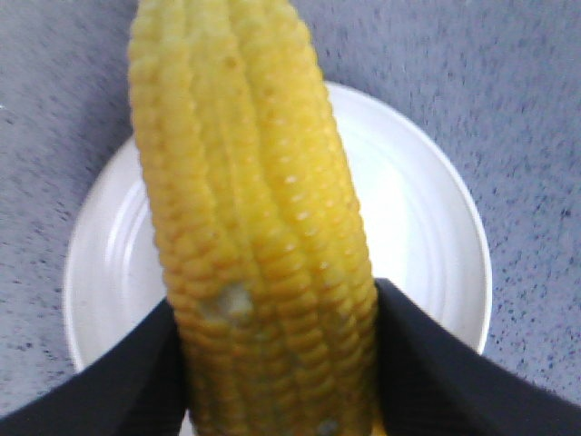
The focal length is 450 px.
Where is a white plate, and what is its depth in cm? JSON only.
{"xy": [424, 229], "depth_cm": 23.1}
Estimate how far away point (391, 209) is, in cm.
23.4
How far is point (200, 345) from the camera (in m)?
0.095
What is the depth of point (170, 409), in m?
0.092
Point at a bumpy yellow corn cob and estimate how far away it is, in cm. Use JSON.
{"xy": [260, 238], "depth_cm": 8.7}
